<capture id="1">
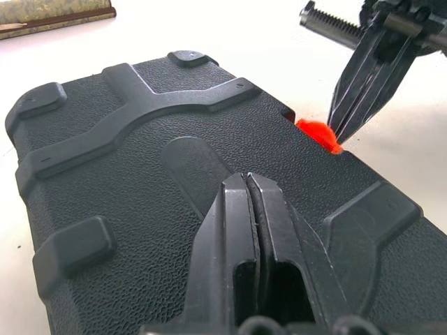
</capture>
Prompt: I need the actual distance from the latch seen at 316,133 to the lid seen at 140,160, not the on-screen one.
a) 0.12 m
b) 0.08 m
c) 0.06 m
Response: b) 0.08 m

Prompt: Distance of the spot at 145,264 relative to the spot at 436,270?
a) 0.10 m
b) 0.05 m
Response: a) 0.10 m

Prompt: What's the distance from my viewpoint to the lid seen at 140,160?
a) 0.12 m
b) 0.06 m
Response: a) 0.12 m

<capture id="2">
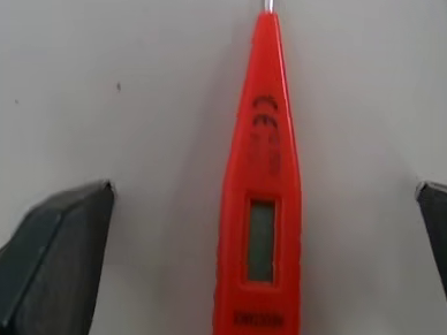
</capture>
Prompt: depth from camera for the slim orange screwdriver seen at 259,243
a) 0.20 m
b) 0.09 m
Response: b) 0.09 m

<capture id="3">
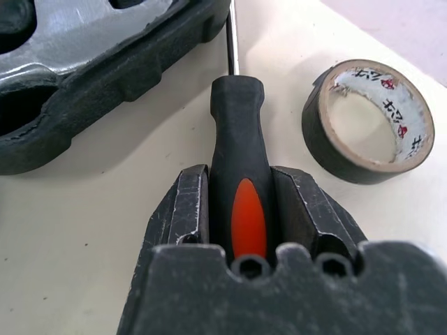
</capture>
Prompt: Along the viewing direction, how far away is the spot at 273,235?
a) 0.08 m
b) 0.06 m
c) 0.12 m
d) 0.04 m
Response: a) 0.08 m

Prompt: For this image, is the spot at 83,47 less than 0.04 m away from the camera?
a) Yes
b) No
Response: b) No

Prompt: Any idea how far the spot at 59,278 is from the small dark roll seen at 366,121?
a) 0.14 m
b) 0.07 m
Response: a) 0.14 m

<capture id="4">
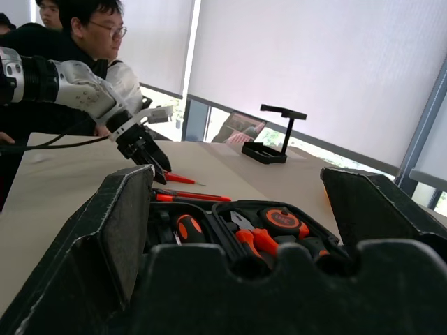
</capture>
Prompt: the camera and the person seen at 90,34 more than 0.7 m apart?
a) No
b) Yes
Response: b) Yes

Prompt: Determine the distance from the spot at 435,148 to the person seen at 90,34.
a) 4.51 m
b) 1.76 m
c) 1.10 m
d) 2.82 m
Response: c) 1.10 m

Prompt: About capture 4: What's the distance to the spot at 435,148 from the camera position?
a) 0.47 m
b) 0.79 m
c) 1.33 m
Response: b) 0.79 m

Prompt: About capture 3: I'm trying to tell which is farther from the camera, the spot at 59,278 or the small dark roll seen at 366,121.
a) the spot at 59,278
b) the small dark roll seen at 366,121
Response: b) the small dark roll seen at 366,121

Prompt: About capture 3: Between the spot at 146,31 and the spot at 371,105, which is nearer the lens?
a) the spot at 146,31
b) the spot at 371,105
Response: a) the spot at 146,31

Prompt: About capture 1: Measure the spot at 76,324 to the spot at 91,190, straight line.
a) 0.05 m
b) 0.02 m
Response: a) 0.05 m

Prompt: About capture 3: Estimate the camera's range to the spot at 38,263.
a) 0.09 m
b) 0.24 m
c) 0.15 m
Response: a) 0.09 m

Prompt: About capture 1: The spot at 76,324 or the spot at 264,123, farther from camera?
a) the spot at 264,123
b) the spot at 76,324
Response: a) the spot at 264,123

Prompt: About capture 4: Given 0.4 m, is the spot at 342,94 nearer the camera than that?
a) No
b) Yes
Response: a) No

